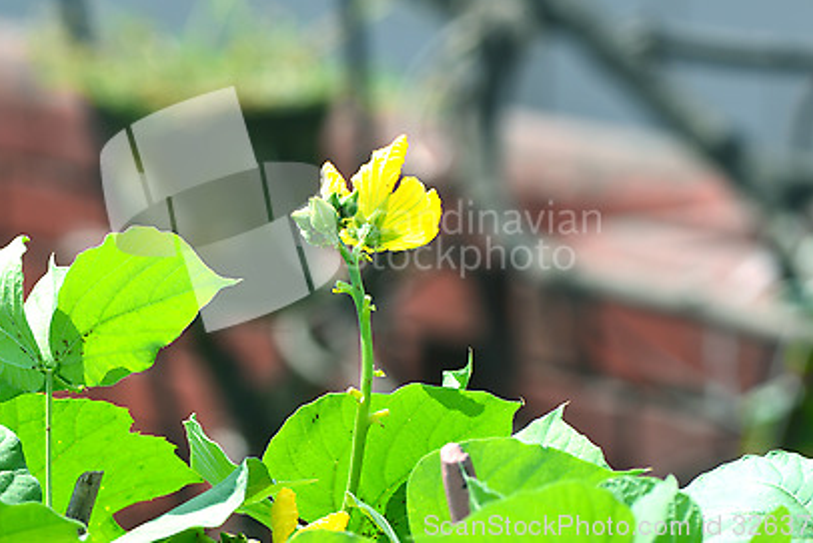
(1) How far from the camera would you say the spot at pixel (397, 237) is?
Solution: 76.9 cm.
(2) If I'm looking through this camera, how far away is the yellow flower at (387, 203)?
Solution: 76.7 cm.
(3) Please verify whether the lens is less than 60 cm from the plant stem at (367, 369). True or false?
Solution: False.
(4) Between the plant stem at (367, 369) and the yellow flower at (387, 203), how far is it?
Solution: 6.7 cm.
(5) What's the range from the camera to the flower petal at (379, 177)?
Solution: 76.3 cm.
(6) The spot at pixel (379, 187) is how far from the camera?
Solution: 76.4 cm.
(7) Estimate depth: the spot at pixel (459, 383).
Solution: 82.4 cm.
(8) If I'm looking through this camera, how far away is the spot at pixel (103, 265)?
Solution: 79.5 cm.
